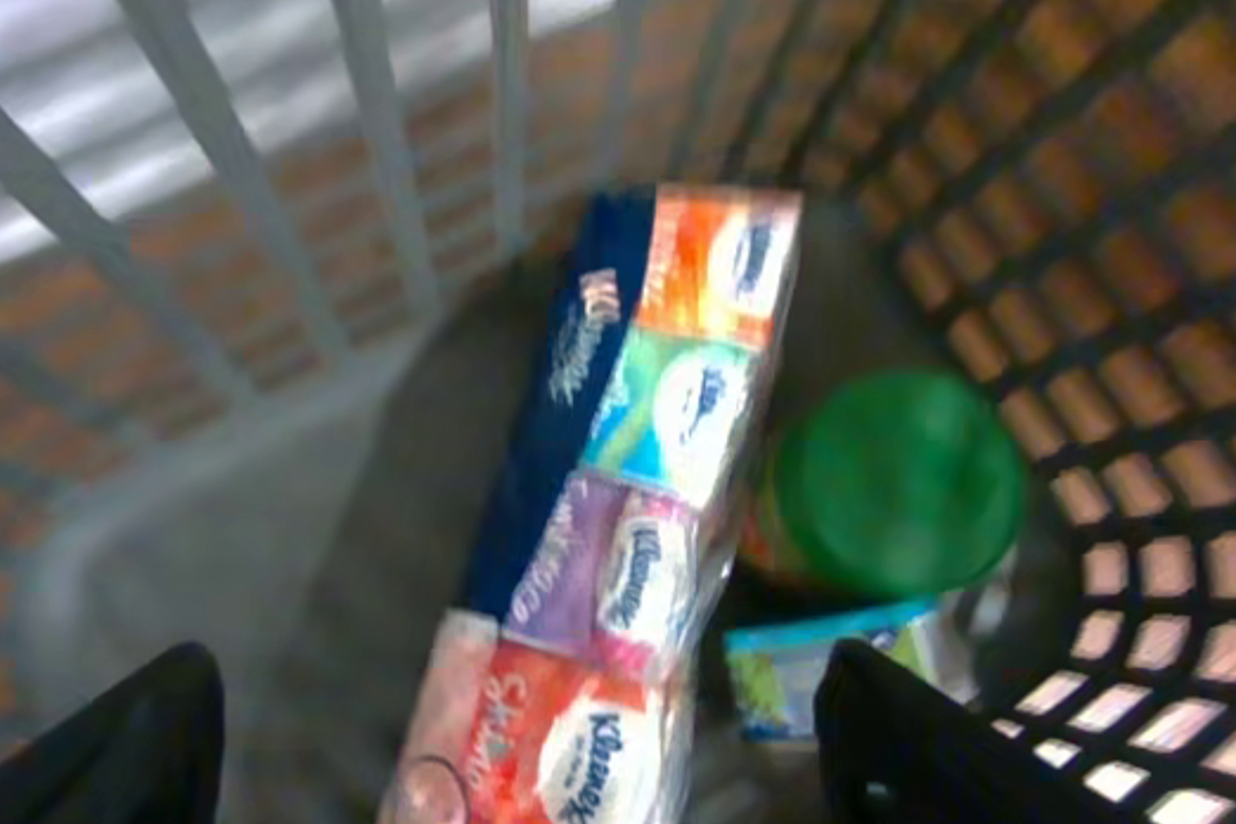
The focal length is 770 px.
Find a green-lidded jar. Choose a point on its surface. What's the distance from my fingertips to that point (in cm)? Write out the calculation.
Where the fingertips would meet: at (541, 686), depth ≈ 9.5 cm
Green-lidded jar: at (891, 486), depth ≈ 21.9 cm
Forward = object depth − fingertip depth = 21.9 − 9.5 = 12.4 cm
Right of the fingertips ≈ 9.9 cm
Down from the fingertips ≈ -1.3 cm
Distance = √(forward² + right² + down²) = √(12.4² + 9.9² + (-1.3)²) = 15.9 cm
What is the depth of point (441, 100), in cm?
19.6
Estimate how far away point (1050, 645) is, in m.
0.286
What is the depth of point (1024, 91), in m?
0.233
